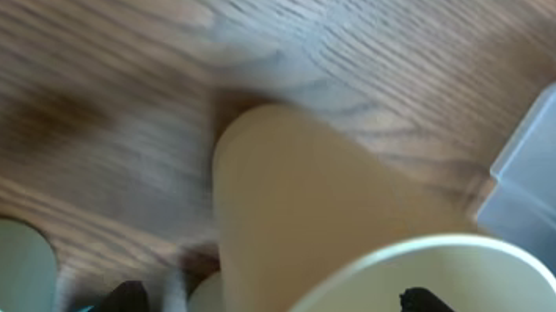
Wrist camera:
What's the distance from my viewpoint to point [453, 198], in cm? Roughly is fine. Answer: 32cm.
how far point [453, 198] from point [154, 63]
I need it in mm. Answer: 195mm.
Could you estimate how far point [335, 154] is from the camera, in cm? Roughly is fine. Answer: 19cm.
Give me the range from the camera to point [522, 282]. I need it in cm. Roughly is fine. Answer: 14cm.
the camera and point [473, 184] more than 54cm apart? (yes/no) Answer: No.
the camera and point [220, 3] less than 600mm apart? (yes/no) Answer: Yes.
